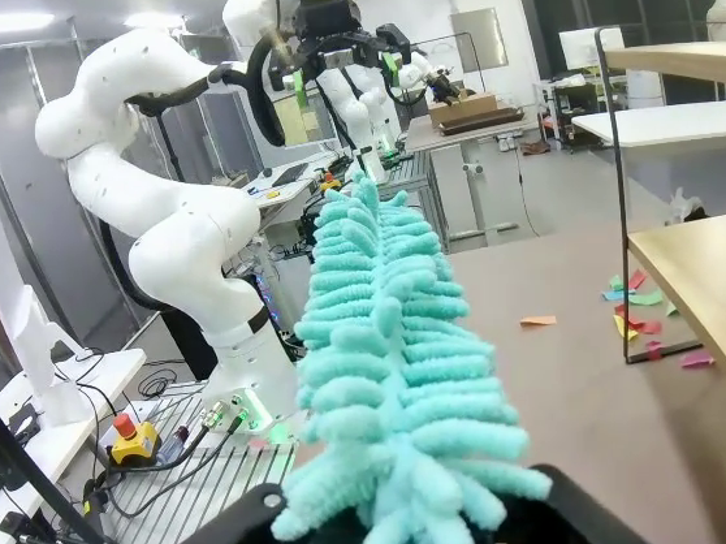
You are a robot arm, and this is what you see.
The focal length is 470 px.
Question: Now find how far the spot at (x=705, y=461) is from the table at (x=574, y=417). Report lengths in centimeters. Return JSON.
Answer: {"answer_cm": 15.0}

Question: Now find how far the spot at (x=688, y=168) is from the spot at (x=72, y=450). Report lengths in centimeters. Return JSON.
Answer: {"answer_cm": 403.3}

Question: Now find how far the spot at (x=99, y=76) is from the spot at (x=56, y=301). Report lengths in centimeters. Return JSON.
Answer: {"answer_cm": 292.2}

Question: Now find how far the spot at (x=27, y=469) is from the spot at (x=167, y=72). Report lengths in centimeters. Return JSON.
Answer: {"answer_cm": 61.3}

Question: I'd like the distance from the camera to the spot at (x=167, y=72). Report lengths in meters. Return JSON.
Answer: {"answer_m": 0.671}

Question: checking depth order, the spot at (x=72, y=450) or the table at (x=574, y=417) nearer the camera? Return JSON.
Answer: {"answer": "table at (x=574, y=417)"}

